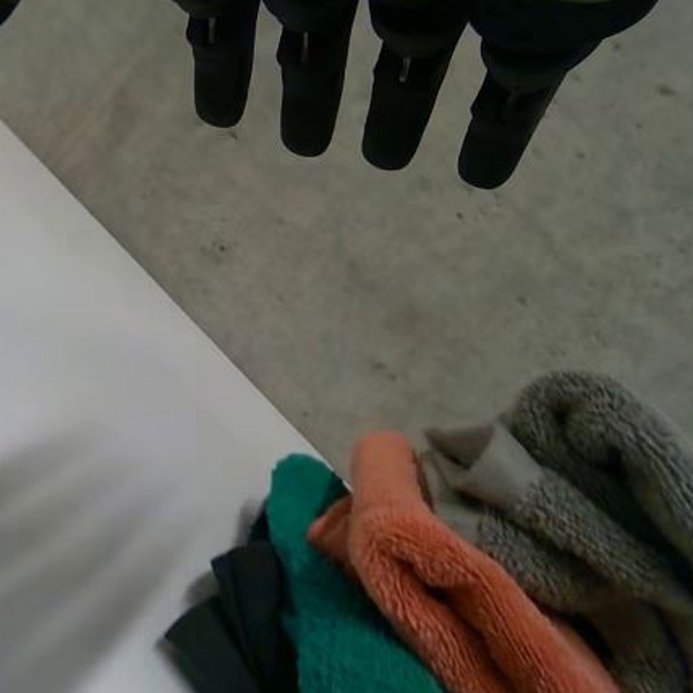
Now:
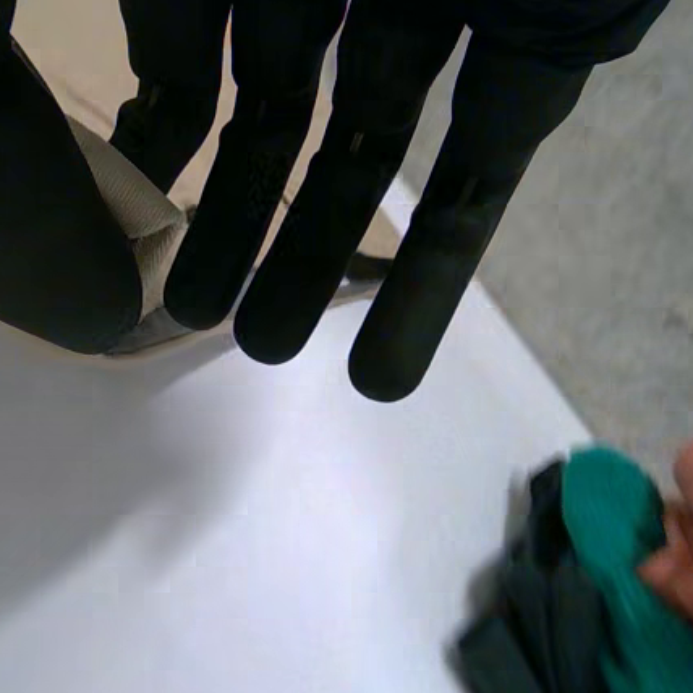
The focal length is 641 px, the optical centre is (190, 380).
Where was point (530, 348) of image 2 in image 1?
[276, 407]
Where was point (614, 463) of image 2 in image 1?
[307, 465]
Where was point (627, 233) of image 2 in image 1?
[328, 301]
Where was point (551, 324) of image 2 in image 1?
[288, 384]
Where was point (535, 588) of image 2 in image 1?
[224, 563]
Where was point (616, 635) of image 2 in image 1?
[287, 587]
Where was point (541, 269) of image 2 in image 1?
[272, 338]
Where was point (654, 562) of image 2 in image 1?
[315, 524]
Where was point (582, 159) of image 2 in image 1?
[284, 245]
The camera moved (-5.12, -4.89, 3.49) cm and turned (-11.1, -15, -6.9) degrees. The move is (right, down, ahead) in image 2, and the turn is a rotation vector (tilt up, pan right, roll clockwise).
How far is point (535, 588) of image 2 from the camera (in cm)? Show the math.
In image 1: (224, 563)
Lens distortion: small
With the camera's turn undone = (224, 563) rotated by (11.1, 15, 6.9) degrees = (379, 452)
Shift in x = 379 - 535 = -156 px
Pixels from centre = 379 - 190 = 189 px
Depth = (focal length × move right - pixels from centre × move ahead) / shift = (641 × (-5.12) - 189 × 3.49) / (-156) = (-3281.92 - 659.61) / (-156) = -3941.53 / (-156) = 25.3 cm
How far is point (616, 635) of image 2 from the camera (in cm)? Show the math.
In image 1: (287, 587)
Lens distortion: small
With the camera's turn undone = (287, 587) rotated by (11.1, 15, 6.9) degrees = (441, 486)
Shift in x = 441 - 616 = -175 px
Pixels from centre = 441 - 190 = 251 px
Depth = (focal length × move right - pixels from centre × move ahead) / shift = (641 × (-5.12) - 251 × 3.49) / (-175) = (-3281.92 - 875.99) / (-175) = -4157.91 / (-175) = 23.8 cm
